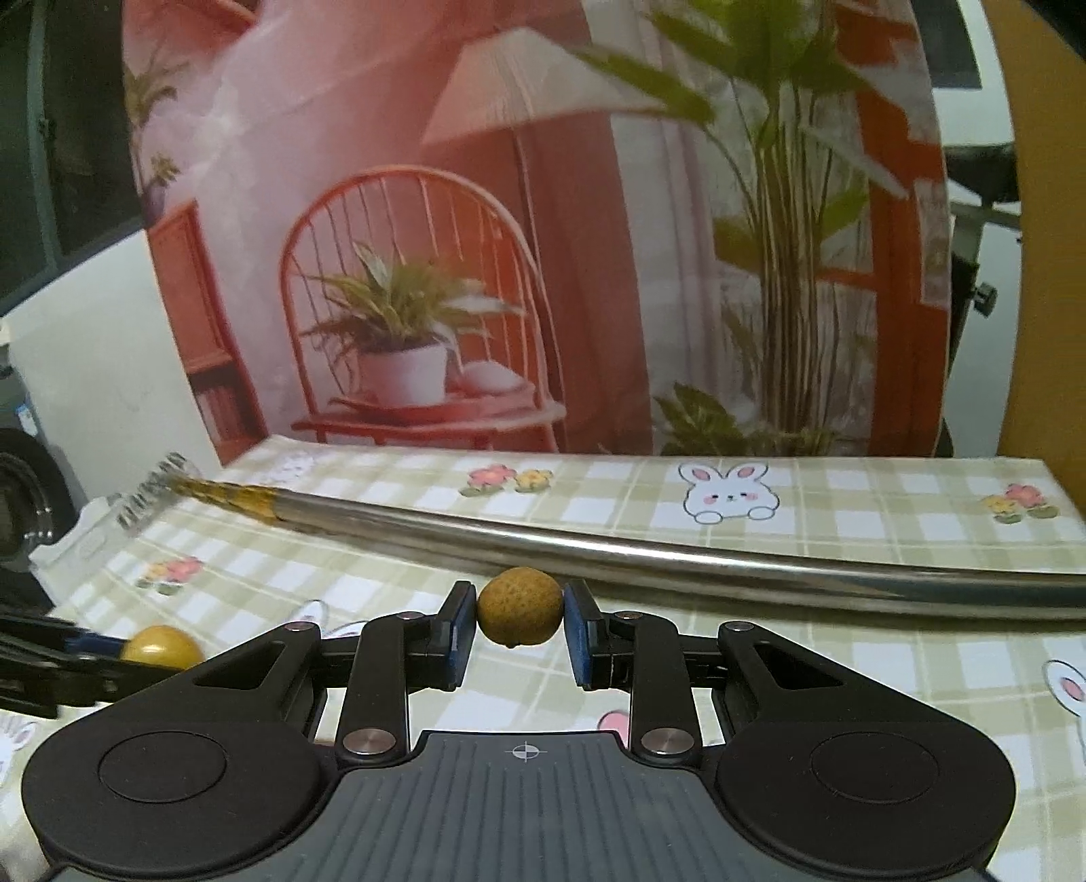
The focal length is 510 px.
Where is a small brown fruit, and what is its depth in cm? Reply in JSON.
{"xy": [518, 610], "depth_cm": 14.1}
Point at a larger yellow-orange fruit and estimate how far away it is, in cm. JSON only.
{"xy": [160, 644], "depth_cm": 18.0}
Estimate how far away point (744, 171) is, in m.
0.447
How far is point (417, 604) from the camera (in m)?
0.327
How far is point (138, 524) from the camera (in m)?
0.572
